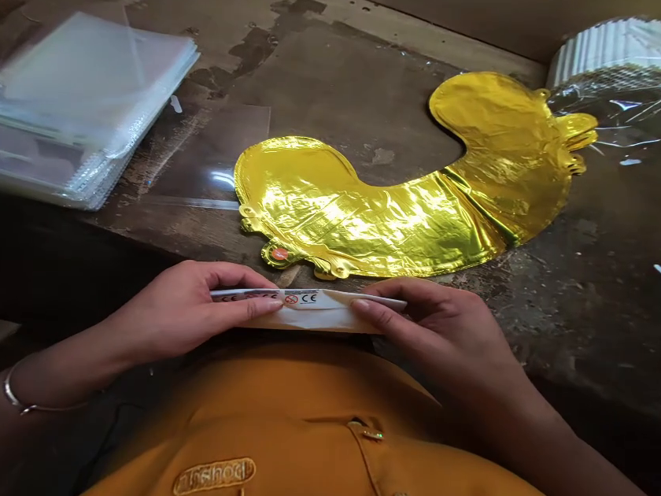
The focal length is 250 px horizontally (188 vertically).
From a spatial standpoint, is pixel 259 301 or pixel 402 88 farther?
pixel 402 88

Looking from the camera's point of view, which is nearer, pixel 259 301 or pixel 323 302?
pixel 259 301

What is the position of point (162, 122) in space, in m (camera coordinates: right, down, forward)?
(-0.186, -0.187, 0.250)

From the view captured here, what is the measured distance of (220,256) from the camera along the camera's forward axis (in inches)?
8.98

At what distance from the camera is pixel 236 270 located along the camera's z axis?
17.4 cm

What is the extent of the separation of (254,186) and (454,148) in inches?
10.36

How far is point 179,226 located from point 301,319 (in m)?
0.166

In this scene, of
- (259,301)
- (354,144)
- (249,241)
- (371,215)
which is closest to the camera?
(259,301)

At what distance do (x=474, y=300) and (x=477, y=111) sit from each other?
1.131 ft

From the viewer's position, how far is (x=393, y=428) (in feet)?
0.650

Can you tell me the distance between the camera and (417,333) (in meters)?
0.178

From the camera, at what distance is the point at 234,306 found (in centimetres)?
16.1

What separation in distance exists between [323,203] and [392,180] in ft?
0.327

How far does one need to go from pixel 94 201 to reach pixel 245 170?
5.96 inches

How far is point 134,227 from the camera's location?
0.682ft

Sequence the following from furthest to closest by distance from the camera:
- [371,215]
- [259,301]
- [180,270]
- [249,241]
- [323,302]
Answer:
[371,215]
[249,241]
[323,302]
[259,301]
[180,270]

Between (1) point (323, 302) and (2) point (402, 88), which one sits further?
(2) point (402, 88)

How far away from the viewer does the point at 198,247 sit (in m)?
0.224

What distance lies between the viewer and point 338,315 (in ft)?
0.669

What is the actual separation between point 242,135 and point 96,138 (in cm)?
14.8

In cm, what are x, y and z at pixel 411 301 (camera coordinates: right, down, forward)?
(5.6, 5.1, 19.4)

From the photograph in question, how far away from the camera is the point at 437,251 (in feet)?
0.962

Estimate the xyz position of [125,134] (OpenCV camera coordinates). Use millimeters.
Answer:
(-183, -137, 194)
